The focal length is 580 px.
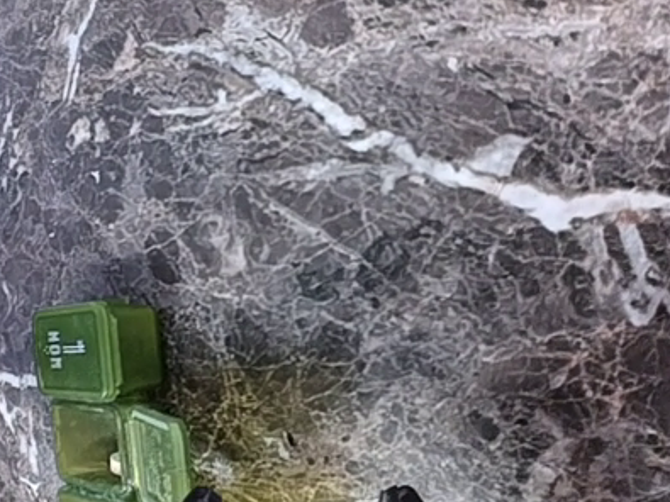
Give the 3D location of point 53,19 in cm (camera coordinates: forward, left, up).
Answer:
(22.1, 12.4, 10.1)

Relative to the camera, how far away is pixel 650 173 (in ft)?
0.337

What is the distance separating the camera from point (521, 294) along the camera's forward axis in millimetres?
116

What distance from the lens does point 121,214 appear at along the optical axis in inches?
7.23

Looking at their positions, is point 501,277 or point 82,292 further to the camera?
point 82,292

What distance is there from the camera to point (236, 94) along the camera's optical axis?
159 mm

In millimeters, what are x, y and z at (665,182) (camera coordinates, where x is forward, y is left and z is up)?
(101, -65, 13)

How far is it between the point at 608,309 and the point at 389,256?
0.050 m

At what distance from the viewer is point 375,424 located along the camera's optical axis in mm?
132

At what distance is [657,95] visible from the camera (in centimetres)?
10.2

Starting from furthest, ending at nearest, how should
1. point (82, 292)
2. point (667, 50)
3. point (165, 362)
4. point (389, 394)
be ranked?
point (82, 292) > point (165, 362) > point (389, 394) > point (667, 50)

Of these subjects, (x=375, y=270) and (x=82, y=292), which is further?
(x=82, y=292)

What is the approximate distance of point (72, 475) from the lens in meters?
0.165

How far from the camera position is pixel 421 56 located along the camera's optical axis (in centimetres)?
13.0

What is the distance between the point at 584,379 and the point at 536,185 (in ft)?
0.133

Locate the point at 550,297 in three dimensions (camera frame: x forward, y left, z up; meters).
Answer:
(0.113, -0.044, -0.010)

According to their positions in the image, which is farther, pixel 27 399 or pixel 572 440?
pixel 27 399

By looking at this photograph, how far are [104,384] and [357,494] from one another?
2.90 inches

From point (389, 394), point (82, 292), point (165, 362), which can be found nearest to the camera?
point (389, 394)

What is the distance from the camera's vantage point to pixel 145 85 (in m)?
0.182

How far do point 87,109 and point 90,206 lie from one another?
0.038m

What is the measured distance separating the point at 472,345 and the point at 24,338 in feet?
0.606
